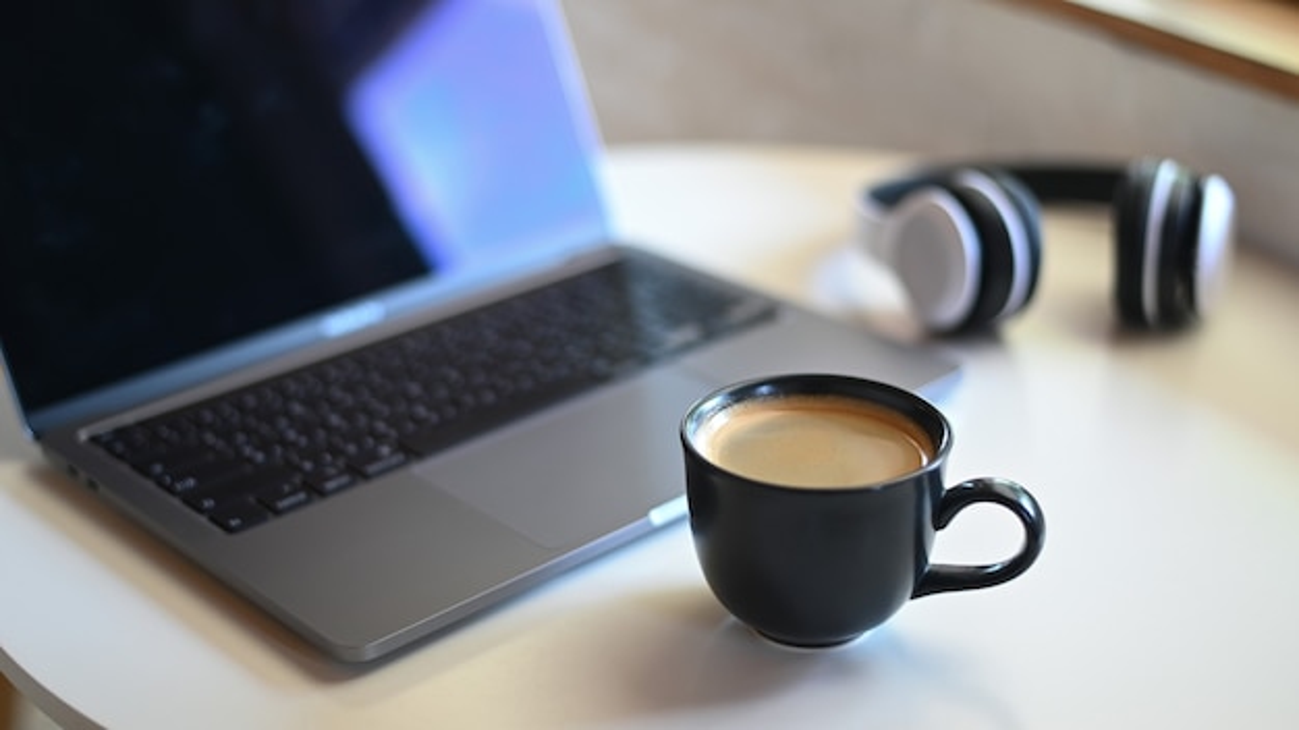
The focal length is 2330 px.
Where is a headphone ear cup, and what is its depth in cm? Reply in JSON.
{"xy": [1156, 243], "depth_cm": 95.1}
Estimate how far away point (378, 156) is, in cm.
97.0
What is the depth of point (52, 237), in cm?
87.9
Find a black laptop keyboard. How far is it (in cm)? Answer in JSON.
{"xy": [426, 390], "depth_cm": 89.8}
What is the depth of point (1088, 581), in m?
0.801
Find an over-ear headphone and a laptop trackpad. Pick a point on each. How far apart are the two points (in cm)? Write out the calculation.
Over-ear headphone: pixel (1003, 239), depth ≈ 94.3 cm
Laptop trackpad: pixel (579, 463), depth ≈ 85.0 cm
Difference across the image ≈ 18.9 cm
Depth difference = 94.3 − 85.0 = 9.3 cm
Total distance = √(difference across the image² + depth difference²) = √(18.9² + 9.3²) = 21.1 cm
